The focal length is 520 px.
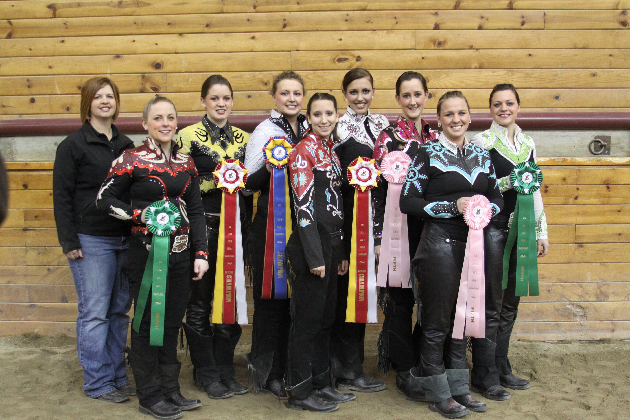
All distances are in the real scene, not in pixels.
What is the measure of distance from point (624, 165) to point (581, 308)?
3.58 ft

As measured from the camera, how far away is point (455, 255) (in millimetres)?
2674

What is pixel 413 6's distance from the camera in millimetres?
3842

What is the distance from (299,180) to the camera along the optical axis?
2.58 meters

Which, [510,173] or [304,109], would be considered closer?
[510,173]

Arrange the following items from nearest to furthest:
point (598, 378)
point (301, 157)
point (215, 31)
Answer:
point (301, 157) < point (598, 378) < point (215, 31)

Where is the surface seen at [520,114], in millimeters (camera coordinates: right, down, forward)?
(1495, -698, 3785)

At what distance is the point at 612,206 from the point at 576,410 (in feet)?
5.56

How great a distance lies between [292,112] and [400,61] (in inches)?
51.8

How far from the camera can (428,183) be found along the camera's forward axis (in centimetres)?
272

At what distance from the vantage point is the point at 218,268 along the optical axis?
2.89 metres

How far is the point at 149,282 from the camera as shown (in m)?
2.54

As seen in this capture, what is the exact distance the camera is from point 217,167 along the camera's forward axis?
9.23 feet

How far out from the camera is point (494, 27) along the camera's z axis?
152 inches

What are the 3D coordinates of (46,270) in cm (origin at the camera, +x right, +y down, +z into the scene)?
(-194, 43, 376)

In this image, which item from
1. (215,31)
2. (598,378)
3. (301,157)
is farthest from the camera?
(215,31)

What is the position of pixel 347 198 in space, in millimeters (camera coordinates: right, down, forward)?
(183, -63, 2961)

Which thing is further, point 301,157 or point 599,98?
point 599,98

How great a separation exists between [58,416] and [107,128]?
1554 millimetres

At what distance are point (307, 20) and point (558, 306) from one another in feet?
9.17

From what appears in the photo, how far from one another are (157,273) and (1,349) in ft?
6.20

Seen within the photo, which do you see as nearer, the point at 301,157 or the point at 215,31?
the point at 301,157

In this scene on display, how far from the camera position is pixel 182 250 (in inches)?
104
